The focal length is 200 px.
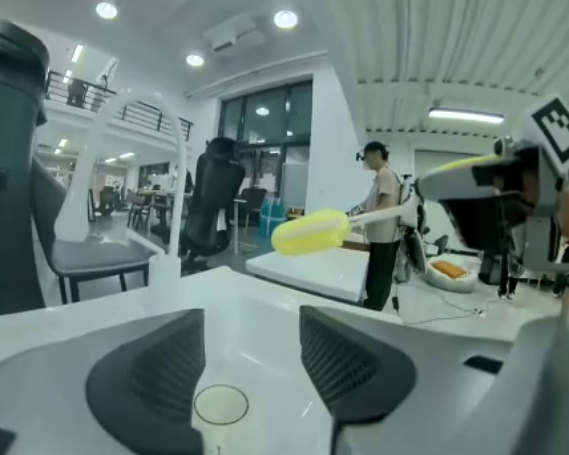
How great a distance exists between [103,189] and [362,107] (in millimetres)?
5796

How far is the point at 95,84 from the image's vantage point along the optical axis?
2.729 meters

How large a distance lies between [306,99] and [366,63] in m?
3.133

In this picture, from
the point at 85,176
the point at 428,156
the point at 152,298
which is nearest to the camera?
the point at 85,176

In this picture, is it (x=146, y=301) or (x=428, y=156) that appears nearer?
(x=146, y=301)

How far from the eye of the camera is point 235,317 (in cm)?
44.2

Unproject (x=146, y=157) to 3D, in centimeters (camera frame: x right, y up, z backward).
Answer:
(-383.7, 196.4, -459.8)

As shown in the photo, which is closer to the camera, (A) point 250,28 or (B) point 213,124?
(A) point 250,28

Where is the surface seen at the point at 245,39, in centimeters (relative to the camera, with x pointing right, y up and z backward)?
(-77.0, 450.0, -355.8)

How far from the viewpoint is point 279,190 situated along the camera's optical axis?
5.358 metres

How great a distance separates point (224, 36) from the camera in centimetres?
334.8

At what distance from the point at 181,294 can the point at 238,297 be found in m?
0.135

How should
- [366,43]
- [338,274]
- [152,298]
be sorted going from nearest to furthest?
[152,298] → [338,274] → [366,43]

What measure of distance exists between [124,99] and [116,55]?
20.411 ft

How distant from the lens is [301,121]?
491.1 cm

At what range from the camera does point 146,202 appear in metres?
3.103

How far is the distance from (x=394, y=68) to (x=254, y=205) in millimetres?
2672

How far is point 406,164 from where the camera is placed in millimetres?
3927

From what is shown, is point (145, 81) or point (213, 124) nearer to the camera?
point (145, 81)

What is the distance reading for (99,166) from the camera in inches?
134.23

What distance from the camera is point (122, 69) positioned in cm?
314.9

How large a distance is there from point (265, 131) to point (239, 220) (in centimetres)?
366.1

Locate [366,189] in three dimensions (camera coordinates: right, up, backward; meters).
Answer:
(1.758, 0.787, -4.157)
